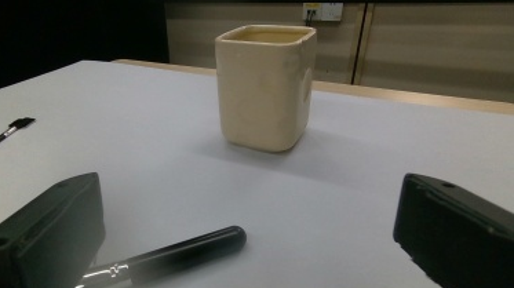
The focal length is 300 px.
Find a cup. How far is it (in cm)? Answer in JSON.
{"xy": [265, 54], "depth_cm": 25.0}
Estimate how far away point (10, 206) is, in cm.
26.3
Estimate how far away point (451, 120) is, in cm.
34.0
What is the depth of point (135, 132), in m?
0.363
